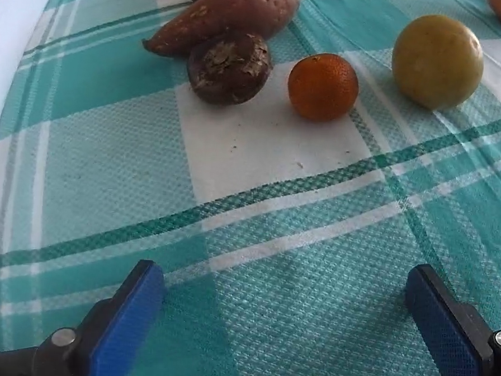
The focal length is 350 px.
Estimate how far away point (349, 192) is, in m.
0.14
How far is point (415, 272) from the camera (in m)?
0.11
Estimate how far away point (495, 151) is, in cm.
15.6
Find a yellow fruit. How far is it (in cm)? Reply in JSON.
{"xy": [436, 61], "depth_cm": 14.5}
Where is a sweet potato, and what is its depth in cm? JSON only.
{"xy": [230, 13], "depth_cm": 17.0}
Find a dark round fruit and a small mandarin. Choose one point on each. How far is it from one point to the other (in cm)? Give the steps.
Dark round fruit: pixel (229, 67), depth: about 15.1 cm
Small mandarin: pixel (322, 87), depth: about 14.5 cm
Gap in the image plane: about 4.3 cm
Depth gap = 15.1 - 14.5 = 0.6 cm
Straight-line distance = sqrt(gap in the image plane^2 + depth gap^2) = sqrt(4.3^2 + 0.6^2) = 4.3 cm
